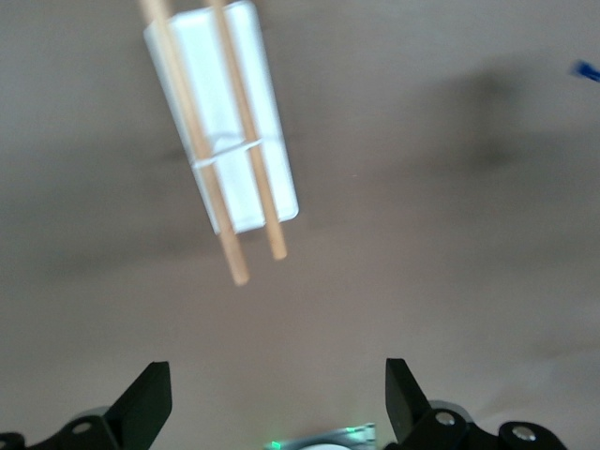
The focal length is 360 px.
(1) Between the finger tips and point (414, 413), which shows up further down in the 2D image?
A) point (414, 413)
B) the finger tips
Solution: A
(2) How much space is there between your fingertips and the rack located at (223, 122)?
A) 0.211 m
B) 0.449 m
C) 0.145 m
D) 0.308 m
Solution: D
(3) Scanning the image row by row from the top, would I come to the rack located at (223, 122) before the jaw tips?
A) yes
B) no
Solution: A
